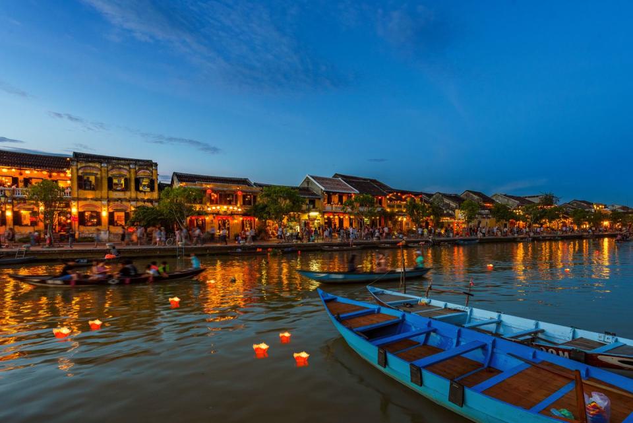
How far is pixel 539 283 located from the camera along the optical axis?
60.2 ft

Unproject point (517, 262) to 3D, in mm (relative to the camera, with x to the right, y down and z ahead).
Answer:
(15307, 3908, 27438)

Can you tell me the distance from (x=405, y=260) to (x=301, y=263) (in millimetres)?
9120

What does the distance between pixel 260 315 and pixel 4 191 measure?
121 feet

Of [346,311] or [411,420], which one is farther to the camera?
[346,311]

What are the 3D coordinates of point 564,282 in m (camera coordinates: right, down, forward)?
(12.64, 3.63, 18.39)

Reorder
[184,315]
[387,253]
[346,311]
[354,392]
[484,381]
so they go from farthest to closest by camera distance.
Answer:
1. [387,253]
2. [184,315]
3. [346,311]
4. [354,392]
5. [484,381]

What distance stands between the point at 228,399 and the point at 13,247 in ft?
104

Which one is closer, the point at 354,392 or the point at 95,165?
the point at 354,392

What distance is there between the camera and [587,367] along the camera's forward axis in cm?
561

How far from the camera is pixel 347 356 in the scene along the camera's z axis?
27.4ft

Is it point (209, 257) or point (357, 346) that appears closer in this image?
point (357, 346)

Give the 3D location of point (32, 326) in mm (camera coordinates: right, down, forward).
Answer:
(-8562, 3461, 10891)

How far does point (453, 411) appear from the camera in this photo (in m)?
5.81

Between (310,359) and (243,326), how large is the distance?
3156 mm

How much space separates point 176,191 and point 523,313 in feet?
96.8

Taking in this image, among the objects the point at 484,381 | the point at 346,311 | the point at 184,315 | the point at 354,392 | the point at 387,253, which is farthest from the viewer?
the point at 387,253

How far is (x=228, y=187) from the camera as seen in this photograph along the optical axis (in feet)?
141

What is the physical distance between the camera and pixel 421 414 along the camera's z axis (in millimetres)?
5945

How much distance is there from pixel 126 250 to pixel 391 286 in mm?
22006

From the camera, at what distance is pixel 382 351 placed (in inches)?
261

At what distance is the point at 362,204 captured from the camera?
45.1 m

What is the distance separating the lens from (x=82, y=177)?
3722 centimetres
